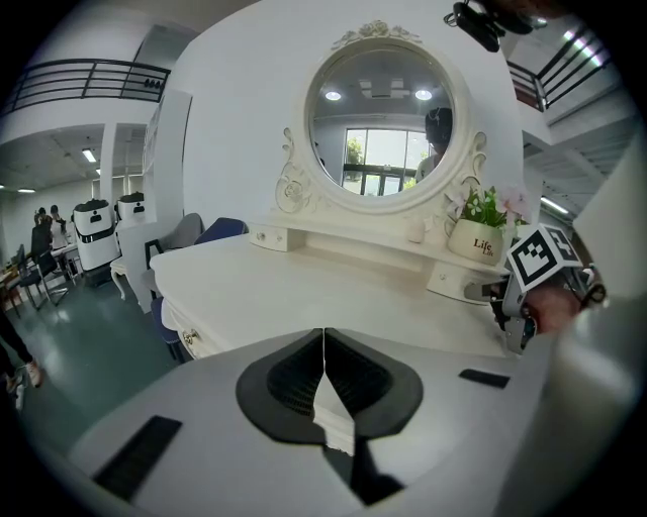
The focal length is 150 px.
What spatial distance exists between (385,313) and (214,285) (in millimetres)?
312

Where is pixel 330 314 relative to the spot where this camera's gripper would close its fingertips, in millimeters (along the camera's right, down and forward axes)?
(5, 34, 113)

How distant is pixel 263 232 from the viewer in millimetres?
455

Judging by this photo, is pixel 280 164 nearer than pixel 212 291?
No

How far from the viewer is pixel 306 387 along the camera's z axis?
82mm

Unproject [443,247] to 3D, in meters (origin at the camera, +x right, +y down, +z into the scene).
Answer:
(0.294, -0.022, 0.314)

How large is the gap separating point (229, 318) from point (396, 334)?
0.236 m

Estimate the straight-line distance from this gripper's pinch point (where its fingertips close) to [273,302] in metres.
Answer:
0.154

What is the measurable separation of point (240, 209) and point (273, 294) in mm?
620

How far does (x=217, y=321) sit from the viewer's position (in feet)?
0.586

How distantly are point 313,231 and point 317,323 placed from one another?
0.778 ft

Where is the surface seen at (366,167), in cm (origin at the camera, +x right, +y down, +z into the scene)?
(13.6, -27.3, 41.5)

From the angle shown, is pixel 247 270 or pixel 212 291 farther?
pixel 247 270

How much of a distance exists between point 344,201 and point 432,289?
327 millimetres

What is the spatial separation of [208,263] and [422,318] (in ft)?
1.560

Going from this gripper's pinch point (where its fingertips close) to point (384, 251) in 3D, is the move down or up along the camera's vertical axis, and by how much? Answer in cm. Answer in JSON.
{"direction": "up", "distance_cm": 6.7}

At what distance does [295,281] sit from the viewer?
0.999ft

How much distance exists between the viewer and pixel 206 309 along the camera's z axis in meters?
0.195

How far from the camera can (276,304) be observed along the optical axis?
23.3cm

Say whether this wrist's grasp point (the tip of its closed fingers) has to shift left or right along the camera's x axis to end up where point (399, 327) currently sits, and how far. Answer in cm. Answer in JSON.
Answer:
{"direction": "right", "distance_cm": 10.8}

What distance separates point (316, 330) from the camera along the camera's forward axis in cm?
10.4

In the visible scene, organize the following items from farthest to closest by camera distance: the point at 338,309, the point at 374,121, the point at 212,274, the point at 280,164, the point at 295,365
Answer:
the point at 280,164 → the point at 374,121 → the point at 212,274 → the point at 338,309 → the point at 295,365

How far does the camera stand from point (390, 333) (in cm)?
19.0

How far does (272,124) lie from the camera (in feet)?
1.612

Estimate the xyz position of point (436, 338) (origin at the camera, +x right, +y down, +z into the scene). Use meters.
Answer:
(0.166, 0.120, 0.176)

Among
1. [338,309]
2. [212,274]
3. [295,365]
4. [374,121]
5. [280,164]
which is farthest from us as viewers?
[280,164]

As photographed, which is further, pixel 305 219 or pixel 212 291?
pixel 305 219
